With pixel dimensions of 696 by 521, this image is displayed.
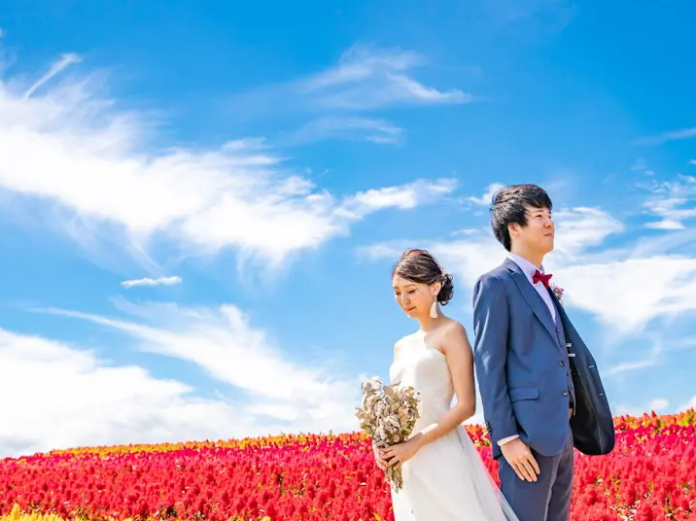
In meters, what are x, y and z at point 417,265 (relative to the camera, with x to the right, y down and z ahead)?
(0.34, 0.03, 4.64)

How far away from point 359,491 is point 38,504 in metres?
4.46

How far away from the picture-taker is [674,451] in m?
9.63

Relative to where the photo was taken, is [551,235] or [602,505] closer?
[551,235]

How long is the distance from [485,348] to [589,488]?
3856 mm

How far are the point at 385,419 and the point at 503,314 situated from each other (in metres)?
0.75

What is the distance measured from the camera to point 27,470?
15.2 metres

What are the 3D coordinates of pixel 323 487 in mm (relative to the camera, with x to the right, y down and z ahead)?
(-238, 2177, 8917)

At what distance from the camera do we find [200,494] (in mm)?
9077

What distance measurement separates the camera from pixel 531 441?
413cm

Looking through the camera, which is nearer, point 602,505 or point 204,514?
point 602,505

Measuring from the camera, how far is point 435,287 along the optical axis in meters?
4.67

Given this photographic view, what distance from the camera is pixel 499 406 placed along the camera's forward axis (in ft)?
13.7

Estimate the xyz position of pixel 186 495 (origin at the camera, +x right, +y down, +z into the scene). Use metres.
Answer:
(-1.65, 2.40, 9.56)

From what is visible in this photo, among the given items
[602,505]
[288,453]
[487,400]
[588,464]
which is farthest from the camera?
[288,453]

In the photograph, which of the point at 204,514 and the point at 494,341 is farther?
the point at 204,514

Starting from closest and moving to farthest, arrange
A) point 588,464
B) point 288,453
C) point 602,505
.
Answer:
point 602,505
point 588,464
point 288,453

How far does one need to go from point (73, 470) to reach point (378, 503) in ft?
26.2

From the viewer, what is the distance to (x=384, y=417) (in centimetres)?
444

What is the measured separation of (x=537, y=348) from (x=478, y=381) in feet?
1.02

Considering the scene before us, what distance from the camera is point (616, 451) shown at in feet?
36.0

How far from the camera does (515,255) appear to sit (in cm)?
449

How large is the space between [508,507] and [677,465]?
14.6ft
